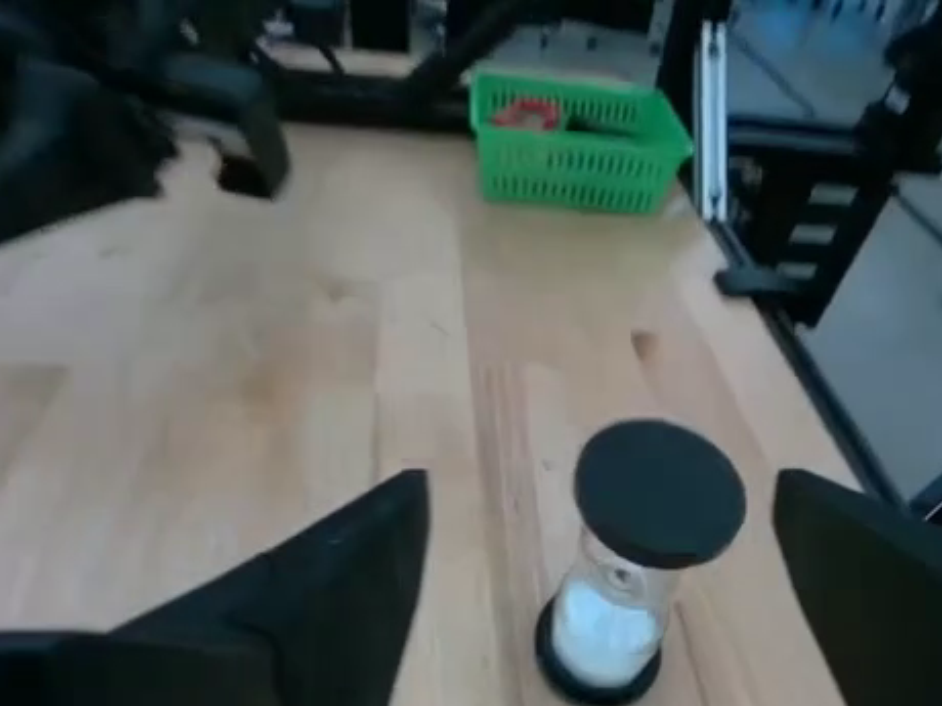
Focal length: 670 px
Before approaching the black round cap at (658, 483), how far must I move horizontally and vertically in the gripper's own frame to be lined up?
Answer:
2.2 cm to the right / 3.2 cm down
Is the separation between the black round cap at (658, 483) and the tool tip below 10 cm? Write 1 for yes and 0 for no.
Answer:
1
